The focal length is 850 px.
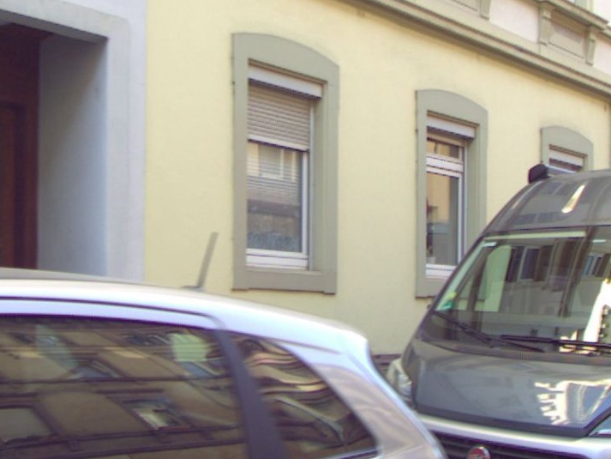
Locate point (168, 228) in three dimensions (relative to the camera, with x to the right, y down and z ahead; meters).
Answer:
(-1.11, -0.01, 6.79)

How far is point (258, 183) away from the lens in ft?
25.9

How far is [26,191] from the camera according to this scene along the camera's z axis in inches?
274

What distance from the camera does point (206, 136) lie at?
7104 millimetres

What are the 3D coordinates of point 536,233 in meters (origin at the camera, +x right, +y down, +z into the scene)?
(1.43, 0.04, 5.65)

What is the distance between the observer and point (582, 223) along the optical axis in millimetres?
5463

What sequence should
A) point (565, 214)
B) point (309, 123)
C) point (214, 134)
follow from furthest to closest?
point (309, 123)
point (214, 134)
point (565, 214)

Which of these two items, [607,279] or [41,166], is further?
[41,166]

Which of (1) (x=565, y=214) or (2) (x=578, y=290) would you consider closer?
(1) (x=565, y=214)

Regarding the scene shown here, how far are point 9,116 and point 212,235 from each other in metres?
1.99

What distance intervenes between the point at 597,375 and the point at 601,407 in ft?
0.60

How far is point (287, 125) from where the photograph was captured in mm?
8089

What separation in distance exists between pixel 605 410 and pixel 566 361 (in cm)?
35

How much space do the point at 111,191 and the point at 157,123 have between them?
720 mm

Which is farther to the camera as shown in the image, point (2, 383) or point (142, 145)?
point (142, 145)

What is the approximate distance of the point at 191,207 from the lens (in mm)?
6967

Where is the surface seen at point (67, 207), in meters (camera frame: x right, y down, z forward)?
(-1.93, -0.18, 6.72)

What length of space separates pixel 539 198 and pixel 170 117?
2.87 m

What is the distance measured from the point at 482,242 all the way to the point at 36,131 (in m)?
3.75

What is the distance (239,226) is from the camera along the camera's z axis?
7.34 meters

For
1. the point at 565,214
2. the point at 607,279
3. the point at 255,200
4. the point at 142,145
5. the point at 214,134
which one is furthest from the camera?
the point at 255,200

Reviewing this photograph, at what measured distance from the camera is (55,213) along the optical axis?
6.83m

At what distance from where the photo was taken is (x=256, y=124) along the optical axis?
7.75 metres
